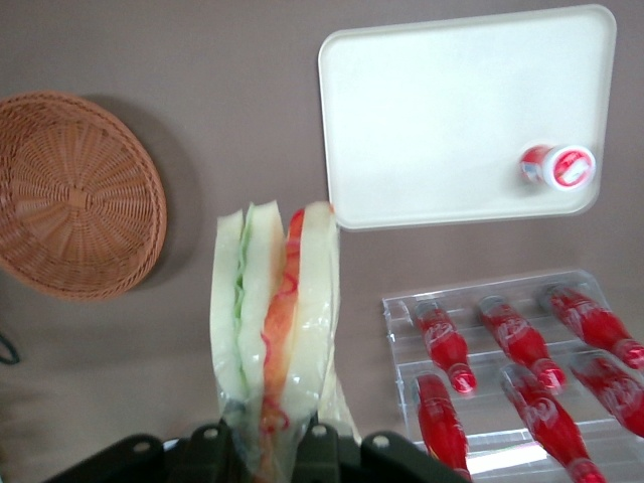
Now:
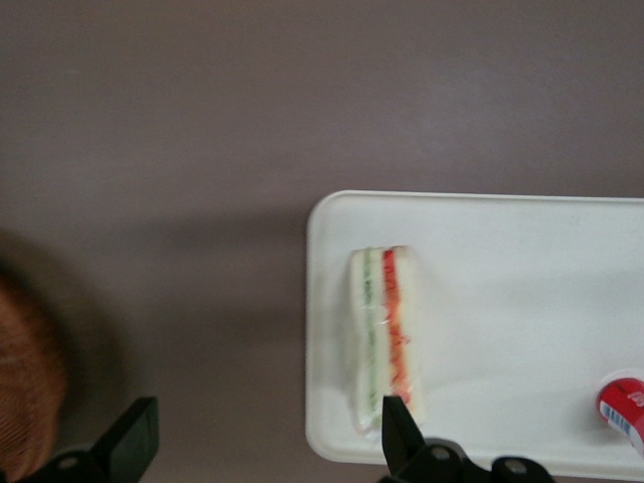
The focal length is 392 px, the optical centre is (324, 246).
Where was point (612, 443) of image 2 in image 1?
[533, 194]
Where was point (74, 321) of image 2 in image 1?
[164, 154]
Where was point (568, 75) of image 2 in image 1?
out of view
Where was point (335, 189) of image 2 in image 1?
[331, 32]
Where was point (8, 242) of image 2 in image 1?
[113, 101]
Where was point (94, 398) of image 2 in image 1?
[182, 211]
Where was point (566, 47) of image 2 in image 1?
out of view
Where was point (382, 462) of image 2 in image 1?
[383, 229]
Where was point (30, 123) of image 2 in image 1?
[121, 11]
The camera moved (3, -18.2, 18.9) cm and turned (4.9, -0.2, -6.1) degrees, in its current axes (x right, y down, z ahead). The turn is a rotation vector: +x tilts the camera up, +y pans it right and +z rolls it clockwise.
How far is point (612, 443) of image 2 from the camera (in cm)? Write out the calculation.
Match in image 1: (533, 194)
Lens distortion: small
Corrected for the turn = (533, 194) rotated by (-4.9, 0.2, 6.1) degrees = (536, 250)
Parallax in y = 250 - 443 = -193 px
Pixels from centre = 250 - 246 = 4 px
Depth = (focal length * move down - pixels from centre * move ahead) / parallax = (392 * (-18.2) - 4 * 18.9) / (-193) = (-7134.4 - 75.6) / (-193) = -7210 / (-193) = 37.4 cm
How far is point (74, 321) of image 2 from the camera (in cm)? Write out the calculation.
Match in image 1: (164, 154)
Lens distortion: small
Corrected for the turn = (164, 154) rotated by (-4.9, 0.2, 6.1) degrees = (177, 173)
Parallax in y = 173 - 321 = -148 px
Pixels from centre = 173 - 246 = -73 px
Depth = (focal length * move down - pixels from centre * move ahead) / parallax = (392 * (-18.2) - (-73) * 18.9) / (-148) = (-7134.4 - (-1379.7)) / (-148) = -5754.7 / (-148) = 38.9 cm
